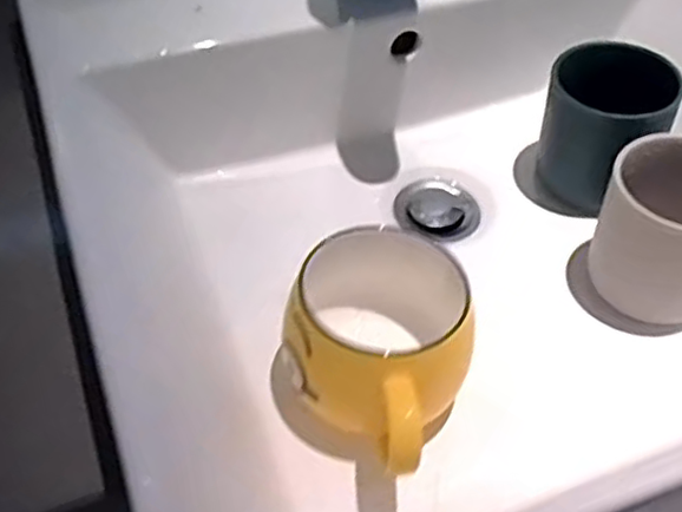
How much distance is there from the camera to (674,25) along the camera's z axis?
55.7cm

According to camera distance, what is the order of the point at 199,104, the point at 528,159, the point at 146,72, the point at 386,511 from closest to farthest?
the point at 386,511 < the point at 146,72 < the point at 199,104 < the point at 528,159

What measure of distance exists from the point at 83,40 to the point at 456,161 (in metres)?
0.274

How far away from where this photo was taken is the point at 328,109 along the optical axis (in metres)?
0.552

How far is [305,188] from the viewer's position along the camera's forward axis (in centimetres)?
54.3

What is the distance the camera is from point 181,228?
49.1 cm

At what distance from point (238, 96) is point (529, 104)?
227 millimetres

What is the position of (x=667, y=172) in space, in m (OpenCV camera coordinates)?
(0.195, -0.050, 0.451)

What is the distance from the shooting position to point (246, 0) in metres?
0.508

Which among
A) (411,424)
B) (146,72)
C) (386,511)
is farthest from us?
(146,72)

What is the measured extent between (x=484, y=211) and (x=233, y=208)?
0.600 feet

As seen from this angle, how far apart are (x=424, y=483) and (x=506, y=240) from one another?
7.97 inches

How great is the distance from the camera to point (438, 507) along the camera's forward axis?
39.1 cm

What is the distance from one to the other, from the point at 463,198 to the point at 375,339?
156 mm

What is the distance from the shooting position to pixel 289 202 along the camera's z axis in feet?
1.753

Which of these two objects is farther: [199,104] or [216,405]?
[199,104]

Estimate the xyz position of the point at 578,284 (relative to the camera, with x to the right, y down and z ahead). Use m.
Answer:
(0.154, 0.019, 0.489)

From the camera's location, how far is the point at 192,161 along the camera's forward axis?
21.25 inches

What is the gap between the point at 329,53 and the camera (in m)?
0.508

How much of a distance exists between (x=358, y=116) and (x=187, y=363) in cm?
24.8

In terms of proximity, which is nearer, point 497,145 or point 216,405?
point 216,405

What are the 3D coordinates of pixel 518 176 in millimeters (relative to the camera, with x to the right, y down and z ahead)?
(133, -60, 566)

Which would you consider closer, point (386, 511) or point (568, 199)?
point (386, 511)
